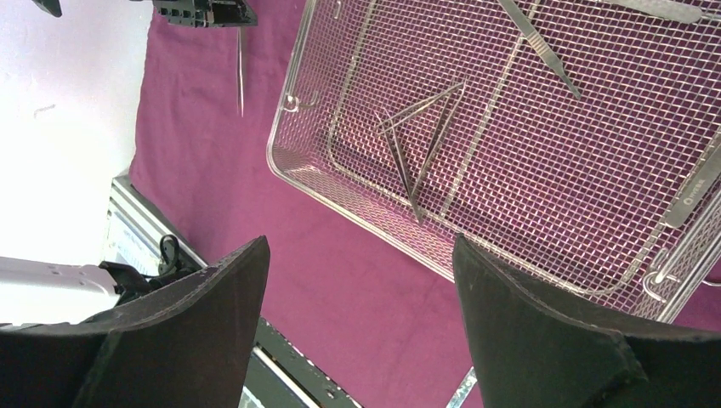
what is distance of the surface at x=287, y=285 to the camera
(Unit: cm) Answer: Around 47.3 cm
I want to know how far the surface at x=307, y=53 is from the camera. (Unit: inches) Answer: Around 13.9 in
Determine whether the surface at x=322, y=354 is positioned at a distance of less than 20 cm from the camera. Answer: Nope
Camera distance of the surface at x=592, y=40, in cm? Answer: Around 27.5 cm
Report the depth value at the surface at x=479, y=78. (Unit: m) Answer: Around 0.322 m
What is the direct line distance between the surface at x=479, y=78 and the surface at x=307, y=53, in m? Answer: Around 0.163 m
